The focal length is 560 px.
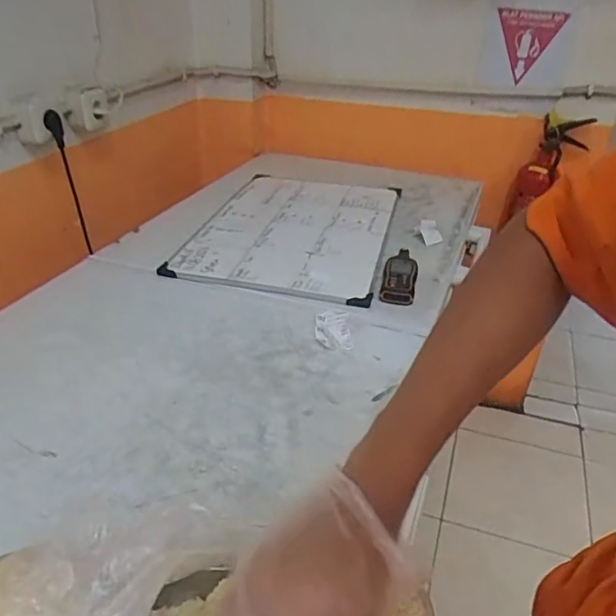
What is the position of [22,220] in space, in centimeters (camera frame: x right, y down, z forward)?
(-59.0, -18.0, 115.6)

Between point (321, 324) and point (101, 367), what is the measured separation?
335 millimetres

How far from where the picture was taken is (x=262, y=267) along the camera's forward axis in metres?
1.04

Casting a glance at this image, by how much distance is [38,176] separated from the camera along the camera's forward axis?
1.11 m

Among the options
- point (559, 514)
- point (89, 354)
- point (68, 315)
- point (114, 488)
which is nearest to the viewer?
point (114, 488)

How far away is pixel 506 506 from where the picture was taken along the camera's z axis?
5.796ft

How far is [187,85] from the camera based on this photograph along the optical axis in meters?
1.55

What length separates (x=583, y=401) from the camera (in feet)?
6.39

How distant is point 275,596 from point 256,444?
1.279ft

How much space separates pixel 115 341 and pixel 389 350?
1.383ft

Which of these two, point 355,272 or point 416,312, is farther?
point 355,272

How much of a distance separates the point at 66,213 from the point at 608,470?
176.4 cm

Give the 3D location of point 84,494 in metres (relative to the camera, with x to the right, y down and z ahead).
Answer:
(-0.240, 0.200, 0.601)

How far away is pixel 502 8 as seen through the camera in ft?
4.48

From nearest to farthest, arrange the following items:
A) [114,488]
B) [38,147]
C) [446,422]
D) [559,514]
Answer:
[446,422], [114,488], [38,147], [559,514]

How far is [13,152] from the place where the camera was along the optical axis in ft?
3.42

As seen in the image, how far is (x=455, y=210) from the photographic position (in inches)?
53.22

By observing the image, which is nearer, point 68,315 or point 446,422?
point 446,422

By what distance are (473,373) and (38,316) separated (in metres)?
0.77

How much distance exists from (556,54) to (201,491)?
1.36 meters

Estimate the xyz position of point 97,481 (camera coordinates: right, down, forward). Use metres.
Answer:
(-0.233, 0.191, 0.617)

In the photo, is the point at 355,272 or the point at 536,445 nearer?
the point at 355,272

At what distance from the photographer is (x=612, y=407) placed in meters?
1.93
